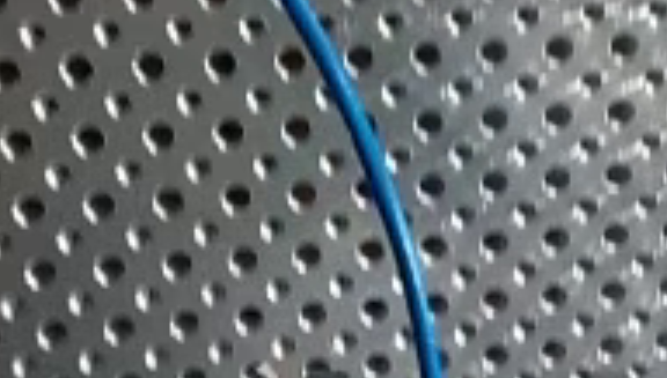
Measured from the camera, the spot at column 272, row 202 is 32.7 centimeters away.
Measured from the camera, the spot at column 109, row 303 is 33.5 centimeters away.
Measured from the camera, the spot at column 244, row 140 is 32.2 centimeters away.
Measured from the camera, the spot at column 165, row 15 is 31.0 centimeters away.
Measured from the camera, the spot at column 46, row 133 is 31.9 centimeters away.
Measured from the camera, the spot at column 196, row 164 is 32.7 centimeters away.
